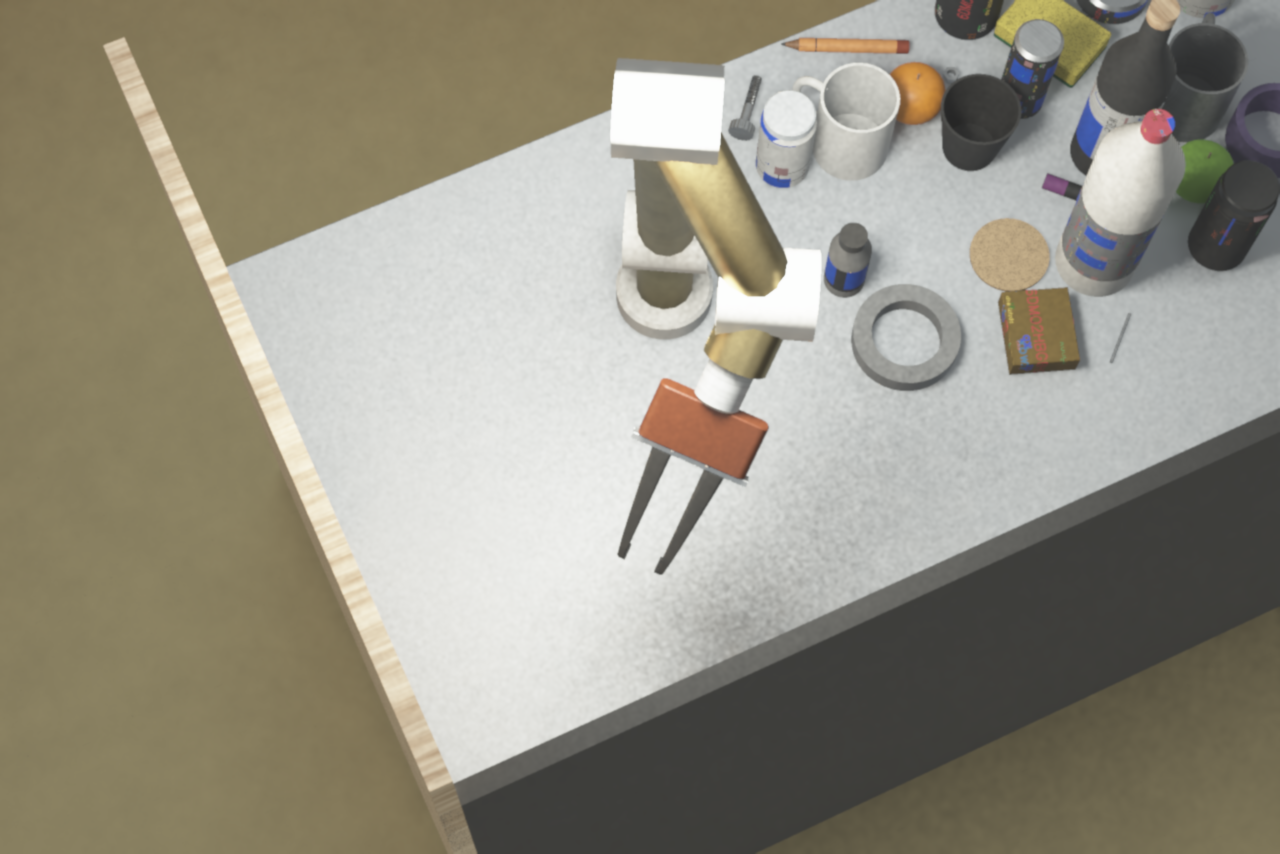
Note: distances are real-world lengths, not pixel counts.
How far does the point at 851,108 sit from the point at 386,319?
569 millimetres

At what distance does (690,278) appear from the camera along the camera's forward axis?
2.353 meters

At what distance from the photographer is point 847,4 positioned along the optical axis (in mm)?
3303

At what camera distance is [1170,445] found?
2.374 m

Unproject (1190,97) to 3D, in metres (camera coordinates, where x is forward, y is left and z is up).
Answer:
(2.417, -0.595, 0.356)

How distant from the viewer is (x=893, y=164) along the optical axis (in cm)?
249.1

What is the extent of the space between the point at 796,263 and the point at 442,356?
593 millimetres

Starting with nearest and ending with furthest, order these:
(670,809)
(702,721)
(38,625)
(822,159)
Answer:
(702,721) < (670,809) < (822,159) < (38,625)

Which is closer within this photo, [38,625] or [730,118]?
[730,118]

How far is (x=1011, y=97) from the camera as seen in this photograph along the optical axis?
243.2 centimetres

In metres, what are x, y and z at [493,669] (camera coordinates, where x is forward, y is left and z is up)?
(2.281, 0.149, -0.247)

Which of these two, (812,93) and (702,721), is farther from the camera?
(812,93)

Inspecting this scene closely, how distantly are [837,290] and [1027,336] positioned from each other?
209 millimetres

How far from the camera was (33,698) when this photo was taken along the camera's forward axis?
114.89 inches

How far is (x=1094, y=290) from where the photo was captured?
2421mm

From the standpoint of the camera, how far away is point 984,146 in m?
2.409

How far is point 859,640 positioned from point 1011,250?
646 mm
